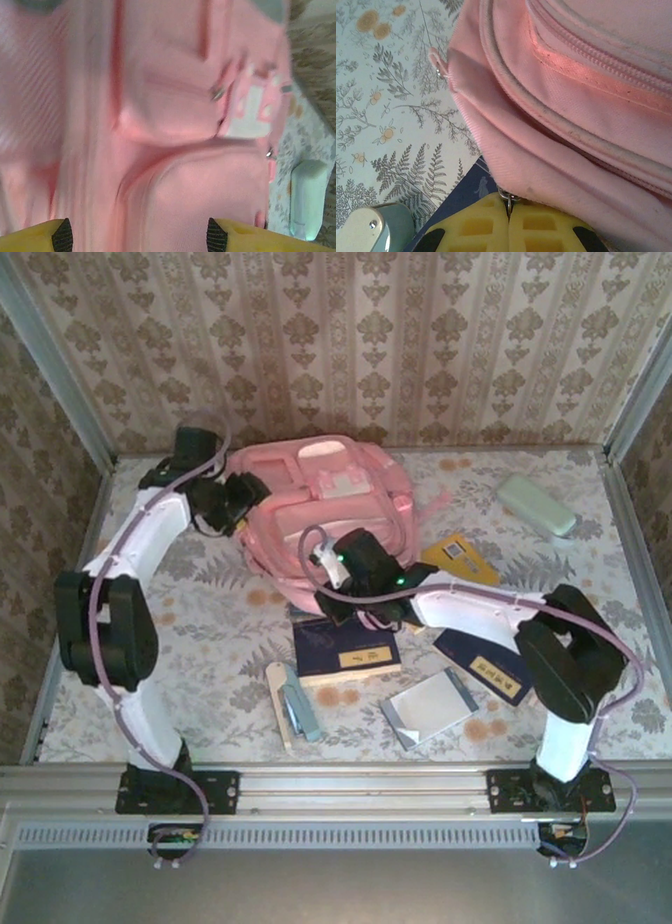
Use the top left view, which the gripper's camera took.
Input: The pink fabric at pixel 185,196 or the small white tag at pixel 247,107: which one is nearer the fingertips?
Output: the pink fabric
